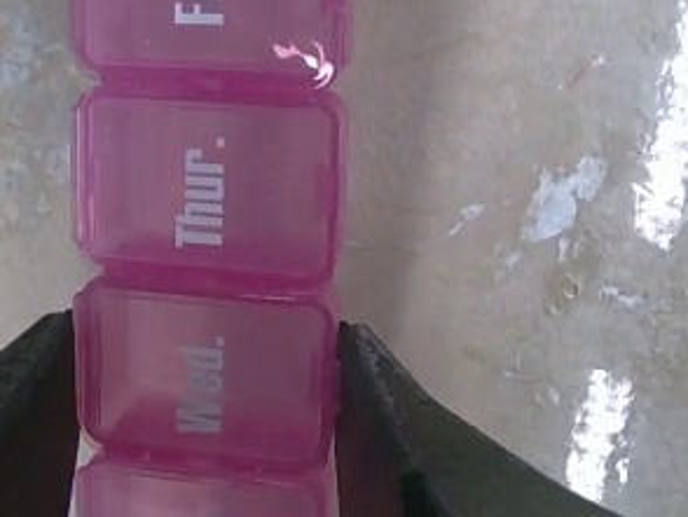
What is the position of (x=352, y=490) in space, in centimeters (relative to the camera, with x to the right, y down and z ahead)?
(0.1, 2.9, 11.7)

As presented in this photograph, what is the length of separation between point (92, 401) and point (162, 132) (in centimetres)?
4.3

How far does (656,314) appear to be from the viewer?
7.25 inches

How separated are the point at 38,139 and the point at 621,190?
12.1cm

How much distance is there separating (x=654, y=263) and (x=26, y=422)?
126mm

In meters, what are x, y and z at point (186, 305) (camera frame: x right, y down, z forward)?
(-0.023, 0.007, 0.133)

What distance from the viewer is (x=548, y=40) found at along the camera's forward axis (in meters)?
0.180

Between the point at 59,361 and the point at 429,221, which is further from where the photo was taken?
the point at 429,221

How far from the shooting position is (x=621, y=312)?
18.5 cm

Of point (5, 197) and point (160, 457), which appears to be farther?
point (5, 197)

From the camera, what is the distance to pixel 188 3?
12.4 centimetres

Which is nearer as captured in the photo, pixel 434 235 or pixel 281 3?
pixel 281 3

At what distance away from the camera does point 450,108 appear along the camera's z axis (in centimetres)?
18.3

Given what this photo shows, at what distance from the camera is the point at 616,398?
18.7cm

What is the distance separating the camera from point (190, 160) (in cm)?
12.9

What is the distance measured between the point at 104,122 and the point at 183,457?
0.052m

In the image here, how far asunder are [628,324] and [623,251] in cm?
1.4

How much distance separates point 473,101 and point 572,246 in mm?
34

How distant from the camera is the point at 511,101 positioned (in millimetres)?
182

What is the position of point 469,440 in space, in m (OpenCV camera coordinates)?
(0.013, 0.019, 0.097)

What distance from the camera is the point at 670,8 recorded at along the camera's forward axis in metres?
0.177
